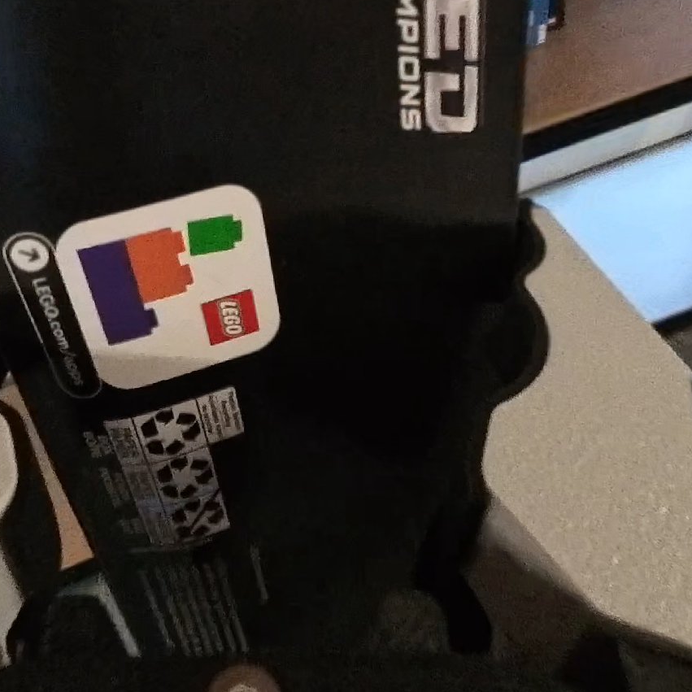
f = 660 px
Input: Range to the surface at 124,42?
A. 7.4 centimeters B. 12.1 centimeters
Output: A. 7.4 centimeters
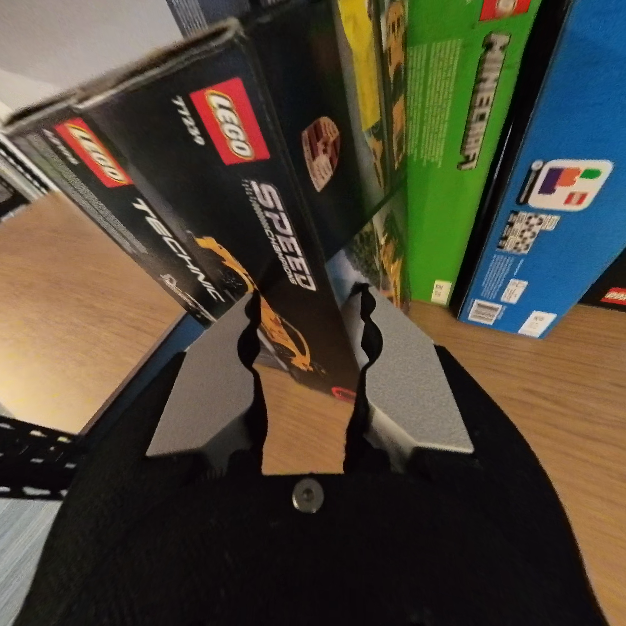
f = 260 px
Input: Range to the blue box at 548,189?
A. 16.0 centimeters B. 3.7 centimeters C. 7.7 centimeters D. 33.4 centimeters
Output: A. 16.0 centimeters
